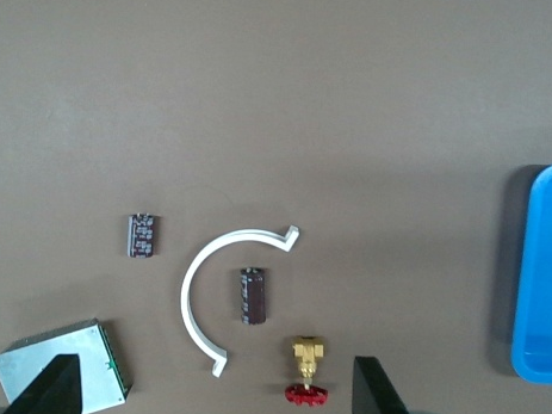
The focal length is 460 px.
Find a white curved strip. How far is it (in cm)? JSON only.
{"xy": [185, 298], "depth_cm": 53.6}
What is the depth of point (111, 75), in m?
0.526
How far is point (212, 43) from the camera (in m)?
0.525
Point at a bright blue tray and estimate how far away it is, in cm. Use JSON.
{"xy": [528, 275], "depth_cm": 52.8}
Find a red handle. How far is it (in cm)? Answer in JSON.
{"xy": [306, 396], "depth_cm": 53.7}
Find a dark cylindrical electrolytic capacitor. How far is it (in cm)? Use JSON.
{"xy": [254, 292], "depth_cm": 53.2}
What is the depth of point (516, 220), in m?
0.554
